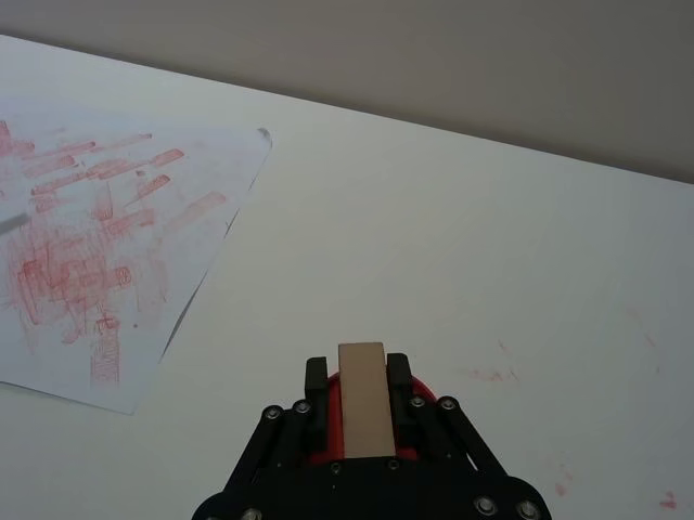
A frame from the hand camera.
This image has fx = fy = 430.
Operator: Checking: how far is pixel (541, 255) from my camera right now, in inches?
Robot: Somewhere near 9.6 inches.
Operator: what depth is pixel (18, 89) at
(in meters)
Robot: 0.338 meters.
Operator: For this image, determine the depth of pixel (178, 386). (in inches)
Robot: It's roughly 7.9 inches from the lens.
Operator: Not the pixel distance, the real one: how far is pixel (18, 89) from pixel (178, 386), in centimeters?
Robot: Around 30.2 centimeters, point to point.
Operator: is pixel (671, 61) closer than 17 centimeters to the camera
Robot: No.
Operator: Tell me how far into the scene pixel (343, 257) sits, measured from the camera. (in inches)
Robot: Somewhere near 9.6 inches.
